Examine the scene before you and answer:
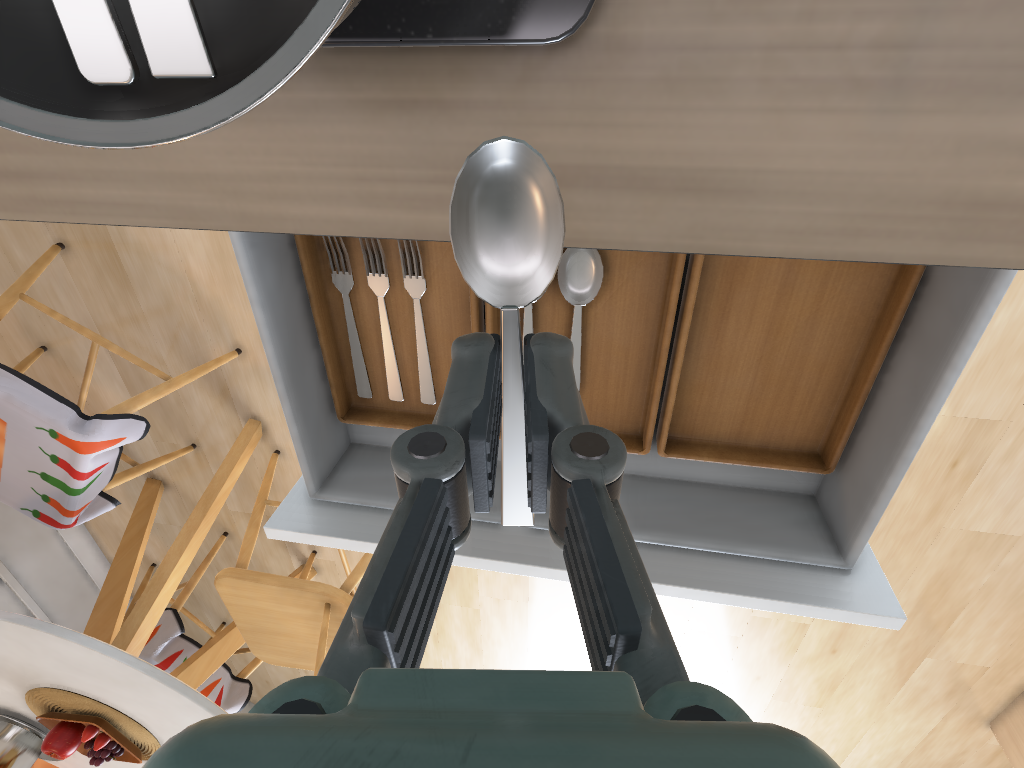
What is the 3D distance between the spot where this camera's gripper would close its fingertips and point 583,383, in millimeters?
389

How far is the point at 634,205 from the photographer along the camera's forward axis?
24.8 cm

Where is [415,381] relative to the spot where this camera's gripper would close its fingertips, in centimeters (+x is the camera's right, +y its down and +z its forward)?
(-10.5, -0.7, 41.7)

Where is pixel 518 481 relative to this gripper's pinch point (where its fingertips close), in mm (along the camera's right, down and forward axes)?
(2, 28, 33)

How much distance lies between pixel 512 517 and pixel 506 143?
0.401 ft

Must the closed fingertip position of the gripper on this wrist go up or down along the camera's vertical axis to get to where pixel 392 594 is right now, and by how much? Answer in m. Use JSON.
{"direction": "down", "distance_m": 0.028}

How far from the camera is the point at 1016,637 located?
5.206 feet

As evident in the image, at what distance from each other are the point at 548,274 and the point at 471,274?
0.063 ft

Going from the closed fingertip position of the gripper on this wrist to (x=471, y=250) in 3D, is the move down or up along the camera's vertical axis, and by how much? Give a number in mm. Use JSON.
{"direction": "up", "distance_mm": 37}

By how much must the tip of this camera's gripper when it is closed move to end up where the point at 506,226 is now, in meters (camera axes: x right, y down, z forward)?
(-0.001, -0.042, -0.013)

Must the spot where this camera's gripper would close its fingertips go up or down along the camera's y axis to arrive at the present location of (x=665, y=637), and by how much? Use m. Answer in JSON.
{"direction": "down", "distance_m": 0.035}

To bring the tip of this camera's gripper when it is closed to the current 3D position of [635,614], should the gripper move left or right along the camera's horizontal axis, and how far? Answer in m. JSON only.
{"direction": "right", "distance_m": 0.018}

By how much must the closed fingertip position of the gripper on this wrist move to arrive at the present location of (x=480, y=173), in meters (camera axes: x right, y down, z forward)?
(-0.007, -0.051, -0.022)

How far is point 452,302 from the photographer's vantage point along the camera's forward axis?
19.46 inches

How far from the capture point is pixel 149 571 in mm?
2200

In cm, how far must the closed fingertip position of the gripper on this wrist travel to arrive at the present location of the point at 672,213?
16.0

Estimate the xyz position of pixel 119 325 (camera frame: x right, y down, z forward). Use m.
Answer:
(-1.182, -0.176, 1.535)

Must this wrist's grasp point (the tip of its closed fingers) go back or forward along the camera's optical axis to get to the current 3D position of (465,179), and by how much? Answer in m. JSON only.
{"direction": "back", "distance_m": 0.023}

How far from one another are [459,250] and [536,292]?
0.85 inches

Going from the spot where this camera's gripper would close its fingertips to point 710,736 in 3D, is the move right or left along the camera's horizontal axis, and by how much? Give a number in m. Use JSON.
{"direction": "right", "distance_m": 0.019}
